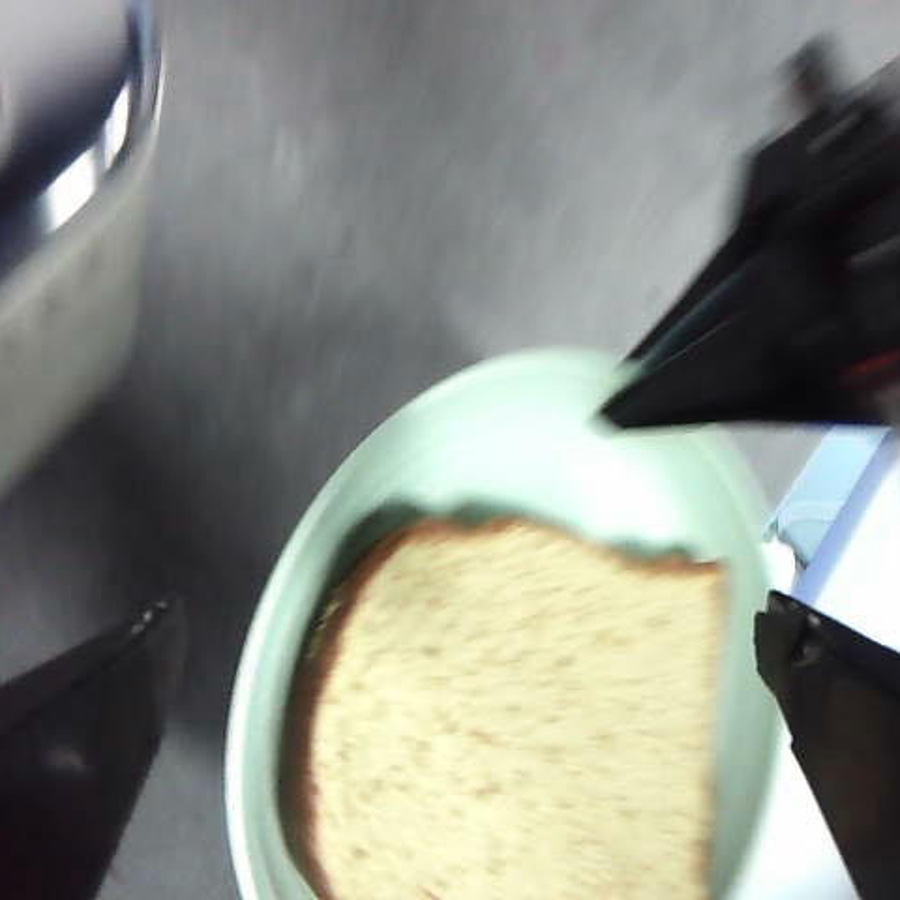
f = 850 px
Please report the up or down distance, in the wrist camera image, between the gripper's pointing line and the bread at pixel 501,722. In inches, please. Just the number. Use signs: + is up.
-3.0
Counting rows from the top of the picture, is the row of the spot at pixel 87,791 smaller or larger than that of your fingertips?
larger
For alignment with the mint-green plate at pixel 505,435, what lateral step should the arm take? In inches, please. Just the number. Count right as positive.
+0.3
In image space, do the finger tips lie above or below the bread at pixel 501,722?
above
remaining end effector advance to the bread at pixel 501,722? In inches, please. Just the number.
2.9
